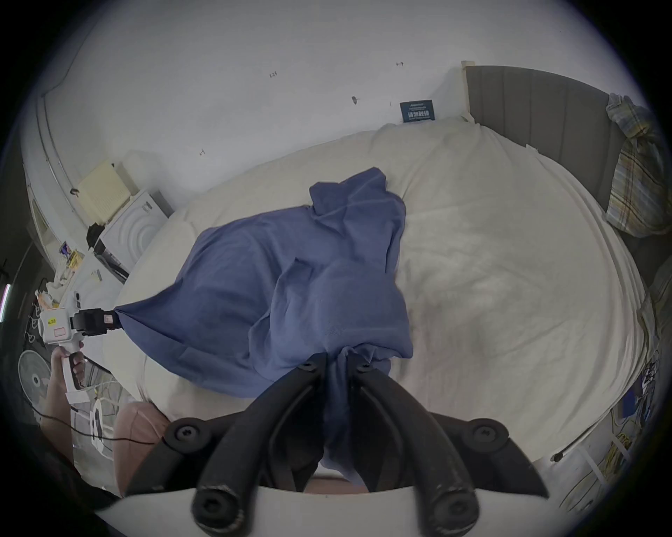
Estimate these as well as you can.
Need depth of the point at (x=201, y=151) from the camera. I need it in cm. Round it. About 95 cm from the camera.
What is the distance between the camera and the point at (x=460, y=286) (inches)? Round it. The point at (x=460, y=286) sits about 9 in away.
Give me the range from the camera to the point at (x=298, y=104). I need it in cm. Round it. Maybe 78 cm.
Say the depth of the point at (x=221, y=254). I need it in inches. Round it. Roughly 17 in from the viewpoint.
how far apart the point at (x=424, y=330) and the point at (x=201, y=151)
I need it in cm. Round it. 148 cm
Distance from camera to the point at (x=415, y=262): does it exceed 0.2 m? yes
